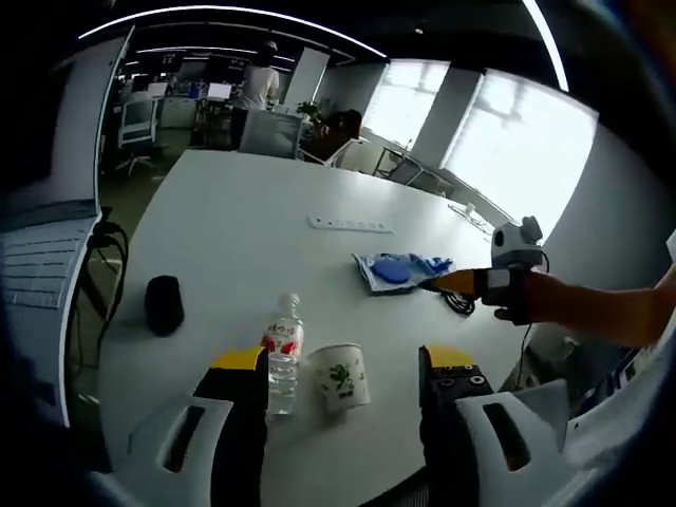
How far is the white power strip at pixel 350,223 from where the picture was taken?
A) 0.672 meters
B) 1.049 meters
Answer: A)
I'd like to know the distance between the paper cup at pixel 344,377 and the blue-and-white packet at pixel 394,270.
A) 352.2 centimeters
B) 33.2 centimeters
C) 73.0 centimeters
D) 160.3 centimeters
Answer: B)
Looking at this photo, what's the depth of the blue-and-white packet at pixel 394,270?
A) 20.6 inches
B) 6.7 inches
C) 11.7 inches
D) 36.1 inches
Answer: A)
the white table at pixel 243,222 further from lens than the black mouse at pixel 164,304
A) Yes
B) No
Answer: A)
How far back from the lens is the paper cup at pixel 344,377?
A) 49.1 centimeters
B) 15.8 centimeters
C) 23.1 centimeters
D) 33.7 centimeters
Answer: C)
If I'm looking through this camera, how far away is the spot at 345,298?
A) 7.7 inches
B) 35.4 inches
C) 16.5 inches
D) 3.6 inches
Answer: C)
